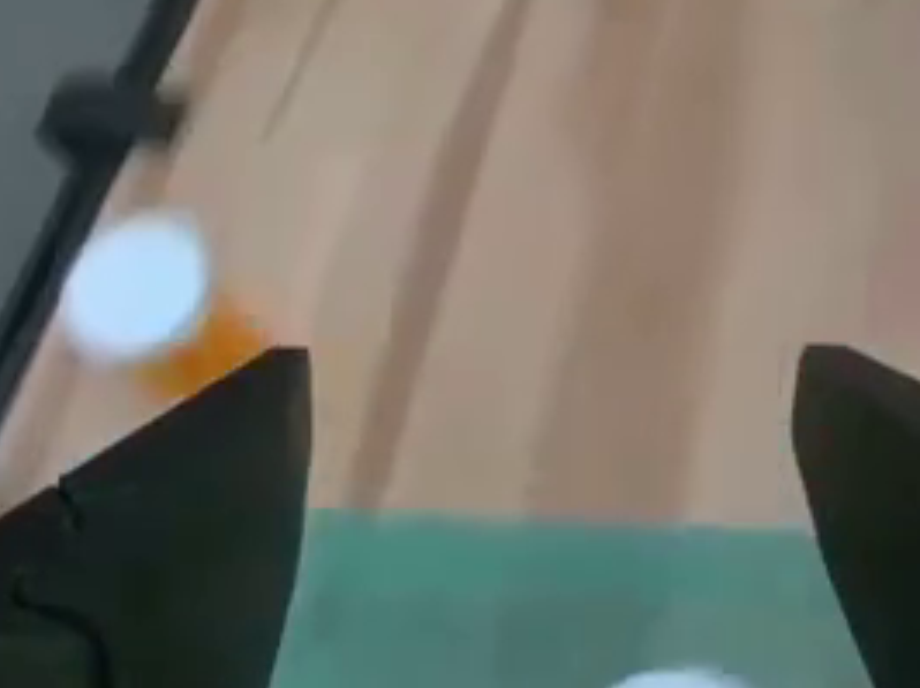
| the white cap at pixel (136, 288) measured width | 0.045 meters |
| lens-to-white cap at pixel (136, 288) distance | 0.330 meters |
